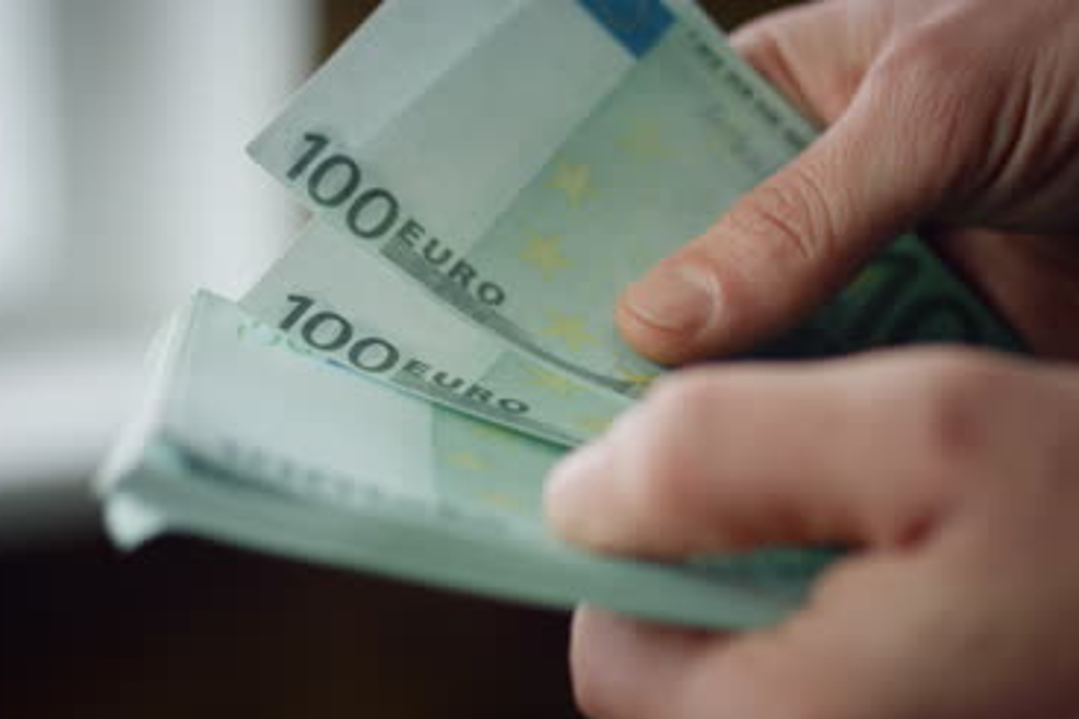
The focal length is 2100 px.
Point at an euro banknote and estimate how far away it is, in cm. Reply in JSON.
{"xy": [382, 482], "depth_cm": 31.3}
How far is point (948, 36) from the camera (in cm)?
45.2
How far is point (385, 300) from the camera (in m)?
0.42
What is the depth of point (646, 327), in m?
0.43
